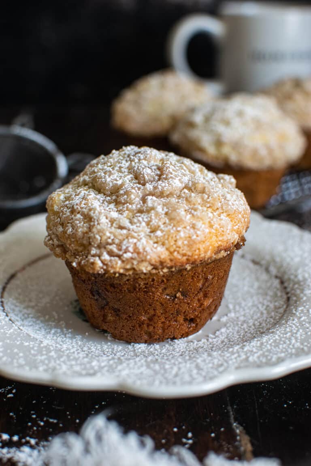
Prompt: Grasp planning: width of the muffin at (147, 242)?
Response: 8.0cm

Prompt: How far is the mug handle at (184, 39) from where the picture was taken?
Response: 66.6cm

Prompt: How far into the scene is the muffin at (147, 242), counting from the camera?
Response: 31.5cm

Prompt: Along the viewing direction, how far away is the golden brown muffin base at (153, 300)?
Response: 33.6cm

